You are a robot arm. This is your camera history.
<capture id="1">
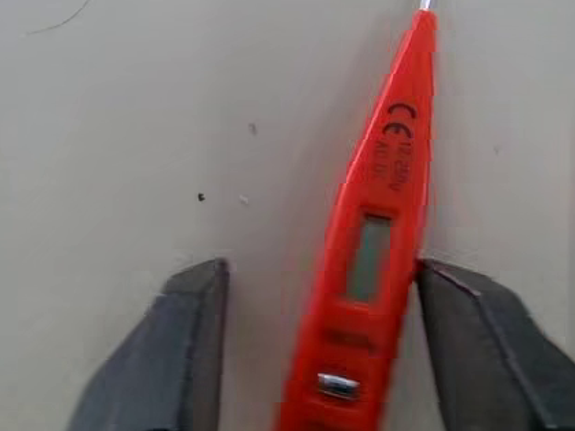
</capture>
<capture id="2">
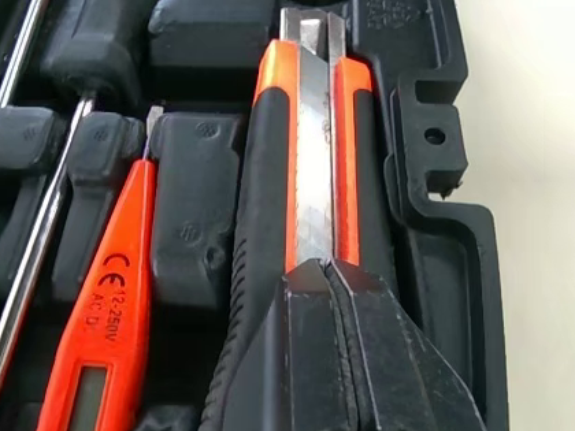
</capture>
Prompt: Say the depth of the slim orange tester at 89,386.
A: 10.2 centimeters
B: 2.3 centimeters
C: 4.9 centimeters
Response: A: 10.2 centimeters

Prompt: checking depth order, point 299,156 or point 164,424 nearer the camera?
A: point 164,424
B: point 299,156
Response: A: point 164,424

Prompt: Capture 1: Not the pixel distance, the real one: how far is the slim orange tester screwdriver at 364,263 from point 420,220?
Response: 1.4 centimeters

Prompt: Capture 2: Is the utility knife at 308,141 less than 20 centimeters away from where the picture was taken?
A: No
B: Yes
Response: B: Yes

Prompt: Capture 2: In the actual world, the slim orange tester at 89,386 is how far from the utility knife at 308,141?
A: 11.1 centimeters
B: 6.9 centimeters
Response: B: 6.9 centimeters

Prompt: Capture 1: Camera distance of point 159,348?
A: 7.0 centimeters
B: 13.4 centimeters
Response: A: 7.0 centimeters

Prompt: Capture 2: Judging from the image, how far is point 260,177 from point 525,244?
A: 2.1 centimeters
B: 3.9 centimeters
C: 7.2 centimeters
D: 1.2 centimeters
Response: C: 7.2 centimeters

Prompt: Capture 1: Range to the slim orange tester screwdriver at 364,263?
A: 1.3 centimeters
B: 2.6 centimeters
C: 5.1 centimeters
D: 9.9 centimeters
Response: D: 9.9 centimeters

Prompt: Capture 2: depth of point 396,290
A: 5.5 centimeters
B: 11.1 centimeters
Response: B: 11.1 centimeters

